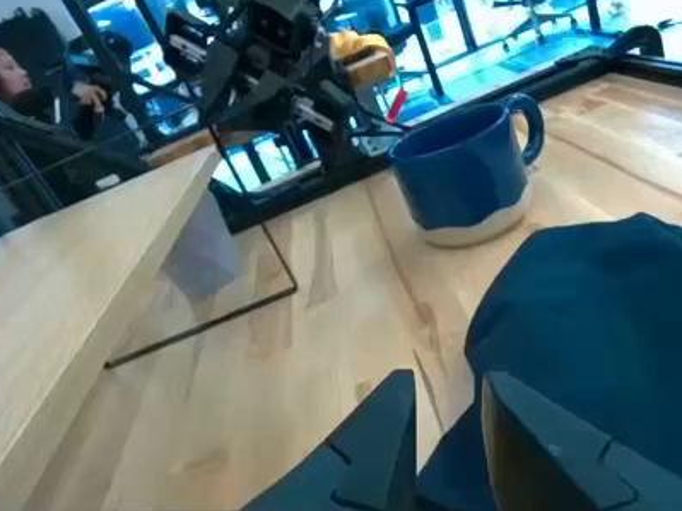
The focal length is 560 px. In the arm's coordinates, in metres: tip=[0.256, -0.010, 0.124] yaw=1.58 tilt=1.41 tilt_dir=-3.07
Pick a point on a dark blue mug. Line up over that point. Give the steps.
Dark blue mug: pixel (458, 161)
Where the gripper would land: below the image
Error right in the image ~ 0.007 m
Error up in the image ~ 0.338 m
Image right, in the arm's axes = (cos(yaw), sin(yaw)) = (cos(1.58), sin(1.58)) = (-0.009, 1.000)
Image up, in the arm's axes = (-sin(yaw), cos(yaw)) = (-1.000, -0.009)
Move = error right * image right + error up * image up = 0.007 * (-0.009, 1.000) + 0.338 * (-1.000, -0.009) = (-0.338, 0.004) m
New position = tip + move = (0.256, -0.010) + (-0.338, 0.004) = (-0.082, -0.006) m
Distance to move = sqrt((-0.338)**2 + 0.004**2) = 0.338 m
Lined up to begin with (within 0.02 m)? 0.338 >= 0.02, so no
